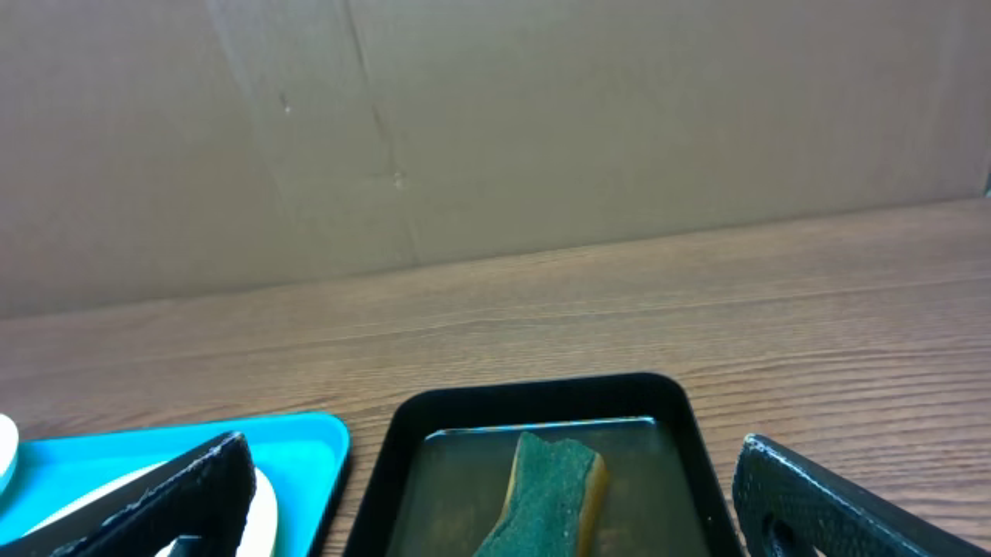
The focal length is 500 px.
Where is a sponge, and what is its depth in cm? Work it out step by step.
Pixel: (559, 474)
Endpoints: (507, 493), (595, 516)
Span in the image = sqrt((595 - 507)^2 + (516 - 493)^2) = 91 px
True span ≈ 4.9 cm
Depth = focal length * true span / span in the image = 500 * 4.9 / 91 = 26.9 cm
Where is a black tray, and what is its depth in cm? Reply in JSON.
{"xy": [431, 505], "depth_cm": 31.0}
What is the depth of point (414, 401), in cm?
34.6
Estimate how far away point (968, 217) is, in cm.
52.2
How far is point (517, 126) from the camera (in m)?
0.561
